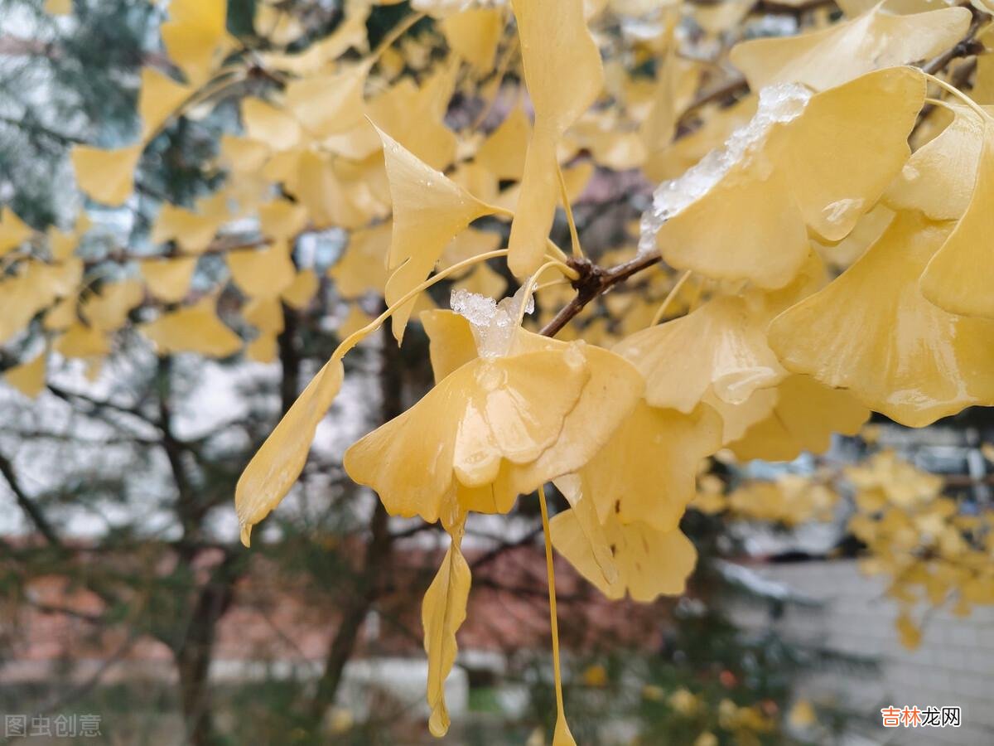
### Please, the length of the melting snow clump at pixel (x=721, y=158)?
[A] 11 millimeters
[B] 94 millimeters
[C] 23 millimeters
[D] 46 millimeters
D

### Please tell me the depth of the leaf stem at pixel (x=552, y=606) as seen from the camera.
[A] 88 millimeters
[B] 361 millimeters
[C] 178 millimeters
C

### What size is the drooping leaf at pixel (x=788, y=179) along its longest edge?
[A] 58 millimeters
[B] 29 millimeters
A

